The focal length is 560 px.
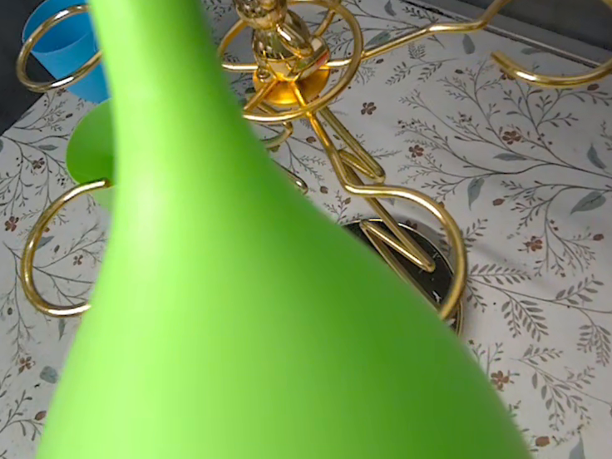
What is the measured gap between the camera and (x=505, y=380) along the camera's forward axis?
43.6cm

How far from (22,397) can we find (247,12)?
455 millimetres

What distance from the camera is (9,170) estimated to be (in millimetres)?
672

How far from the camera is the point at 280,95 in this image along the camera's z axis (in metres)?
0.238

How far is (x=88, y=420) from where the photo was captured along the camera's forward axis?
6.4cm

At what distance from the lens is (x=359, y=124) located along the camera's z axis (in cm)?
57.9

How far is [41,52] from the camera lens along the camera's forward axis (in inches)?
19.57

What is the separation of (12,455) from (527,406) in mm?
432

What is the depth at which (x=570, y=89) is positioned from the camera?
0.535m

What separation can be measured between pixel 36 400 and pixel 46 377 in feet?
0.065

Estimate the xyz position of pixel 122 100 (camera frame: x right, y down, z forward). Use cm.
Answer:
(-2.2, -1.4, 6.5)

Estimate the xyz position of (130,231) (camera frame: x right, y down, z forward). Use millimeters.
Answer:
(-21, 0, 67)

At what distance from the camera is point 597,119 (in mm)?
515

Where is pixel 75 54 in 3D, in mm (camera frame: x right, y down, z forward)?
(-205, -147, 489)

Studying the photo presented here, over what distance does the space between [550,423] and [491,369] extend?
5.2cm

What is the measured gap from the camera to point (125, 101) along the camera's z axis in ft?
0.213
